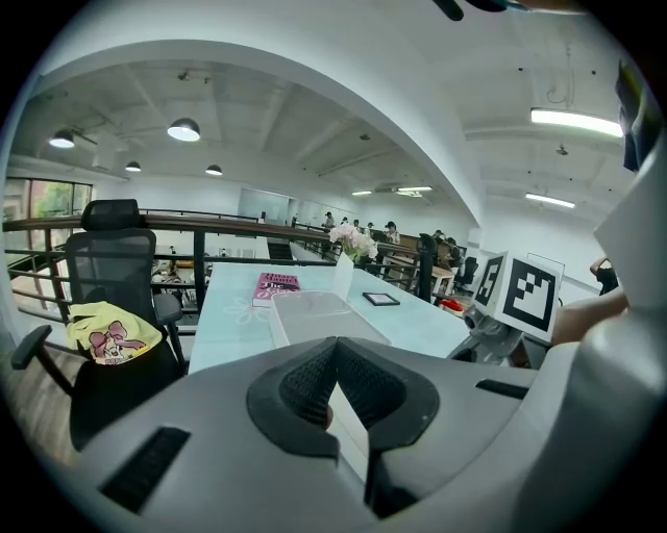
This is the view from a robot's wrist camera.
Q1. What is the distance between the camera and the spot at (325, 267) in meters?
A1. about 1.15 m

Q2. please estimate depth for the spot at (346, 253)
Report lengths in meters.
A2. about 0.56 m

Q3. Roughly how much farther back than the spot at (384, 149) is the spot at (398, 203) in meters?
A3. about 1.84 m

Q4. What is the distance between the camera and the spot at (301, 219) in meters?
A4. about 5.75 m

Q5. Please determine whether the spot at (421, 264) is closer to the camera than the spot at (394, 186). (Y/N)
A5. Y

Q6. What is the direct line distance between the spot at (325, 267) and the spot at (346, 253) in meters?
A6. about 0.60 m

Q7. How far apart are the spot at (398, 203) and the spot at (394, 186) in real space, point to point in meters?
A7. about 0.64 m

